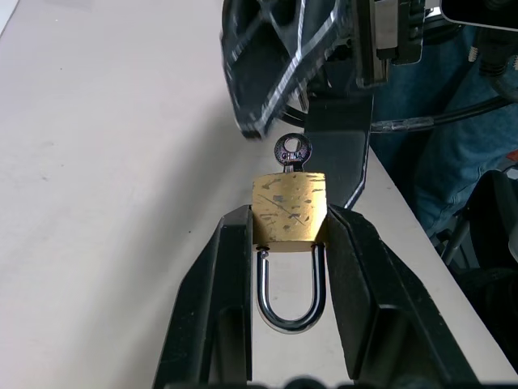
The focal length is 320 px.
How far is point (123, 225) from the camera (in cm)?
20.0
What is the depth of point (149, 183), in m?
0.224
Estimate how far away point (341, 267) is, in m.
0.079
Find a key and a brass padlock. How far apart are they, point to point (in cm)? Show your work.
Key: at (293, 153), depth ≈ 10.7 cm
Brass padlock: at (290, 206), depth ≈ 9.4 cm
Offset in the image plane ≈ 1.7 cm
Depth offset = 10.7 − 9.4 = 1.3 cm
Distance = √(offset in the image plane² + depth offset²) = √(1.7² + 1.3²) = 2.1 cm
